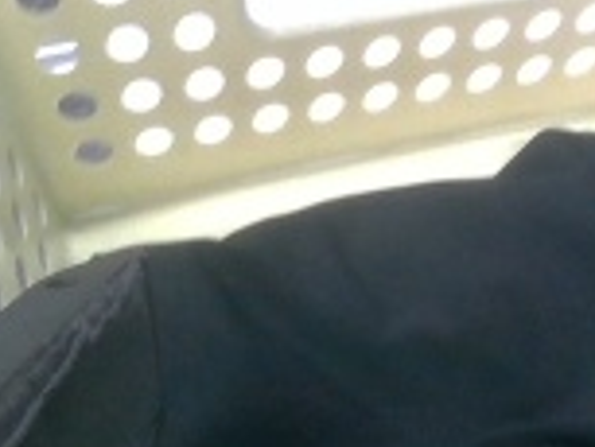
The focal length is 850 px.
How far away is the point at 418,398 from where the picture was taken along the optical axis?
17.0 centimetres

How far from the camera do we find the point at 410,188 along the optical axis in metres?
0.205

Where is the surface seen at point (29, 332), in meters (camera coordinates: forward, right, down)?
(0.082, -0.024, 0.010)

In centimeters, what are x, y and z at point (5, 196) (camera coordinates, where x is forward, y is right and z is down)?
(18.3, -5.9, -0.5)

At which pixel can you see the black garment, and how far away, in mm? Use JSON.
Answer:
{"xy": [468, 398], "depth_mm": 170}

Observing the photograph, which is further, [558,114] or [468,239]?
[558,114]

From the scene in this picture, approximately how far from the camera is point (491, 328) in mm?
176

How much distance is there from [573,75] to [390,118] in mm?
55

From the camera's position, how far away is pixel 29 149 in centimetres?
20.8

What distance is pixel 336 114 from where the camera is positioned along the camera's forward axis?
0.741 ft

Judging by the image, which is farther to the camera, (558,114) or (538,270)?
(558,114)

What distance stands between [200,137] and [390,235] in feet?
0.194

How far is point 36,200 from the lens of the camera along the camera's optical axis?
21.3 centimetres

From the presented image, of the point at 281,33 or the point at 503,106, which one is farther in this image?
the point at 503,106

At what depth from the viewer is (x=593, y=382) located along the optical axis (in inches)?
6.56

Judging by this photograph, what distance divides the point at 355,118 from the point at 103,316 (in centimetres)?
14.9

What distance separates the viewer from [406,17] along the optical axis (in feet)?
0.679
